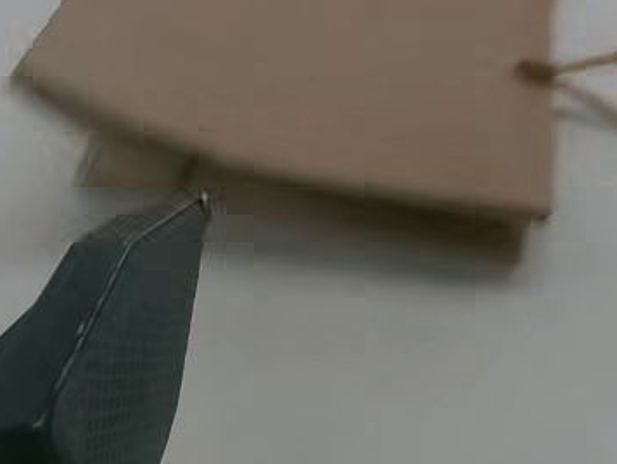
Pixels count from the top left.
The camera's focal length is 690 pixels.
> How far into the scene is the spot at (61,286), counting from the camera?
around 6.9 cm
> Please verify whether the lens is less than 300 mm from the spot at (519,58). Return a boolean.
true
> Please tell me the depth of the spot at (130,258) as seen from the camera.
around 7.2 cm
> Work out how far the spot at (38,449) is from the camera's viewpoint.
around 5.9 cm
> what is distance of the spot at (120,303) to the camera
around 7.0 cm
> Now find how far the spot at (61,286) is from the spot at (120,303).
around 0.6 cm
